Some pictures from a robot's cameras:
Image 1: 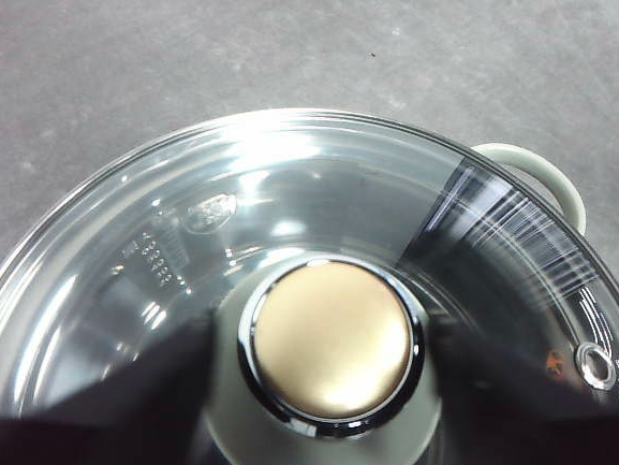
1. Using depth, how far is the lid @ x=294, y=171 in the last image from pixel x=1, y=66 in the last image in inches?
13.2
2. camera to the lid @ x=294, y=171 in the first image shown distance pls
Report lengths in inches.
9.0
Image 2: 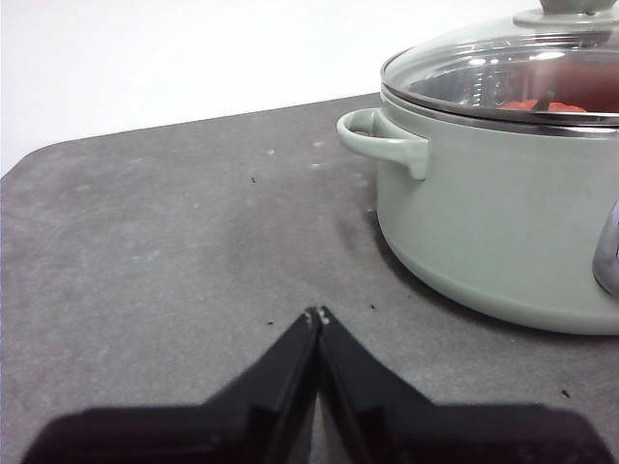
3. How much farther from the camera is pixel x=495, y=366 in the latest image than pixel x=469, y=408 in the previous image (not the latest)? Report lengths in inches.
5.9
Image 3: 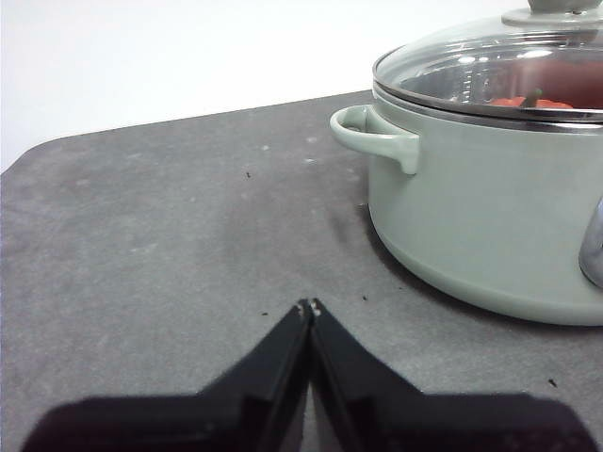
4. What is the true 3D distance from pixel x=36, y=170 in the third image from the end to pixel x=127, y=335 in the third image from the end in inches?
8.5
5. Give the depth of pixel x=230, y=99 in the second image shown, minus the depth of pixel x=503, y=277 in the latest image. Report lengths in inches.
19.3
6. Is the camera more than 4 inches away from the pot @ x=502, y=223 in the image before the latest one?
yes
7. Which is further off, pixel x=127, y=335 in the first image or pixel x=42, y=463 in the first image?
pixel x=127, y=335 in the first image
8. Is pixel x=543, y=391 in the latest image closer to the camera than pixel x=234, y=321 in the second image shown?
yes
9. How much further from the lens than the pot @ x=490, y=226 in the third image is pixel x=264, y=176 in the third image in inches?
10.6
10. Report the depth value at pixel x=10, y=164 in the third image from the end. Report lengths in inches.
14.6
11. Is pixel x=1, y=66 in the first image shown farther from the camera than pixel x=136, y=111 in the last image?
no
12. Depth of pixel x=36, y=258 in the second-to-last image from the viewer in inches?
16.0
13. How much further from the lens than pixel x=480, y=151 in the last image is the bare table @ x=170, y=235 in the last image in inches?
7.6
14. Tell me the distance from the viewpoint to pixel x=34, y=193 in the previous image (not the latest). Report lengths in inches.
21.2
